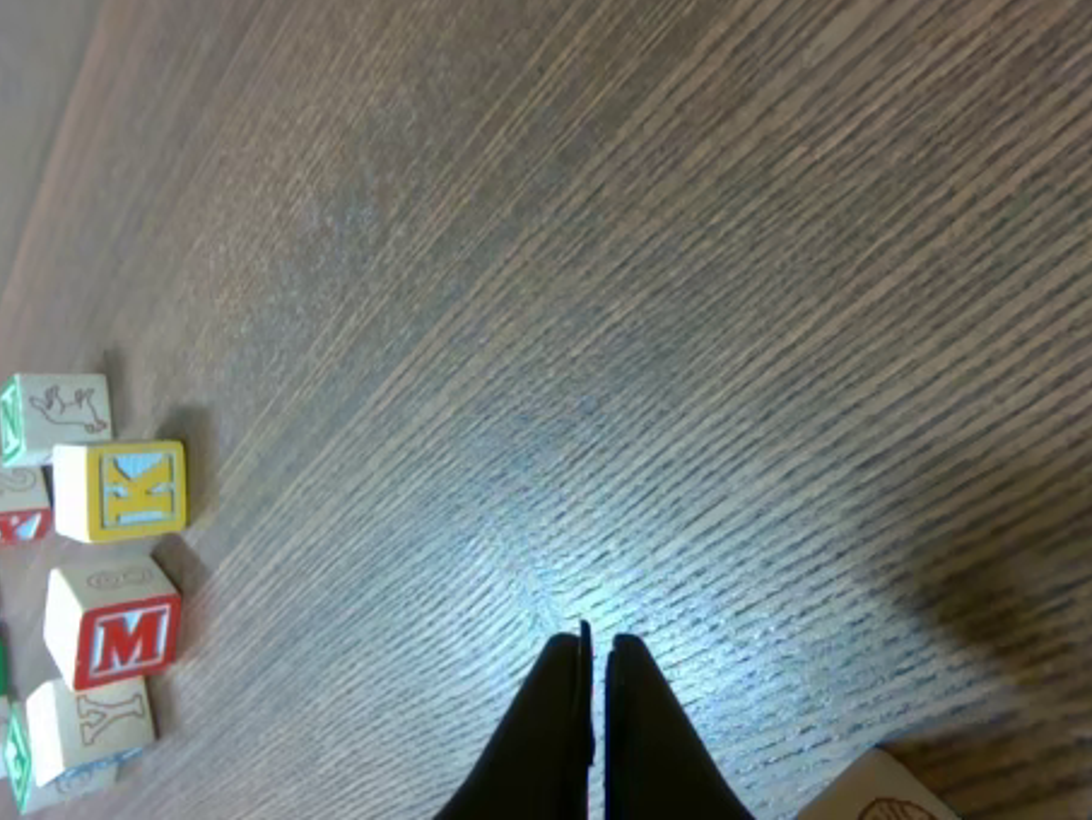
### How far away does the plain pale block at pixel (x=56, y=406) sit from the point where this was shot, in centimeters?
29cm

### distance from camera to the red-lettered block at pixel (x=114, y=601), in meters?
0.24m

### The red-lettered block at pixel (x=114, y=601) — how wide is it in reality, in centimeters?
4cm

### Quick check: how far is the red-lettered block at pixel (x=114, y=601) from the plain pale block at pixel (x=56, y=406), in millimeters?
89mm

